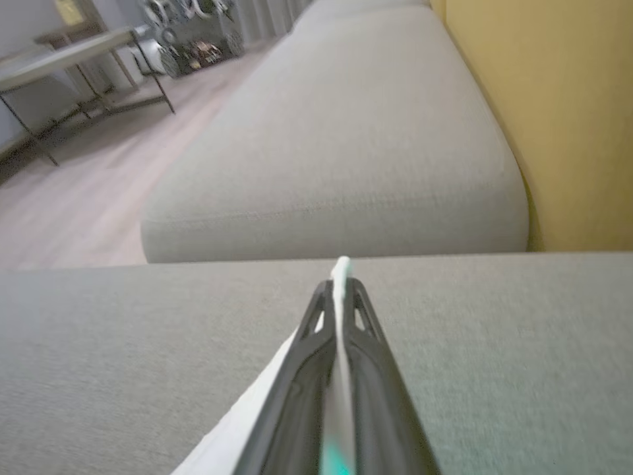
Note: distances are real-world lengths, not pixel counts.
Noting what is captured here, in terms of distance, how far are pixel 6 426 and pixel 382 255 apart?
0.370 m

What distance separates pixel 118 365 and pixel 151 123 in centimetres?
218.1

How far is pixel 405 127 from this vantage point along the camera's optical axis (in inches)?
18.09

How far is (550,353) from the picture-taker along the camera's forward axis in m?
0.170

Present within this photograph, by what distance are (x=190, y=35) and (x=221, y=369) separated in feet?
11.020

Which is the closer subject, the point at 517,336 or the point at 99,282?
the point at 517,336

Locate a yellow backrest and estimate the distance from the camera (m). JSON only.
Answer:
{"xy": [605, 119], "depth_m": 0.277}

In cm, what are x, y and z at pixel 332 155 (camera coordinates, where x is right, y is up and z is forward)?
(2.2, 11.0, 44.9)

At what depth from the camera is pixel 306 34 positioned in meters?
1.093

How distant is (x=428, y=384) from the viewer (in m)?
0.171

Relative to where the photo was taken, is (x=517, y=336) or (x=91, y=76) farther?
(x=91, y=76)

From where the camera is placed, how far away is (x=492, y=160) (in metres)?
0.396

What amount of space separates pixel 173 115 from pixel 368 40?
1.620 m

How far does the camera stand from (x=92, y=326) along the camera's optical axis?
0.284 metres

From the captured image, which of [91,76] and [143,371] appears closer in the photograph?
[143,371]

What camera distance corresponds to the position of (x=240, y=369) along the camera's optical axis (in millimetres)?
209

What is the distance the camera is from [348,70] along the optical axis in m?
0.681

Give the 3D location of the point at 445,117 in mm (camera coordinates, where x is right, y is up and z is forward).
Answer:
(185, 171, 469)
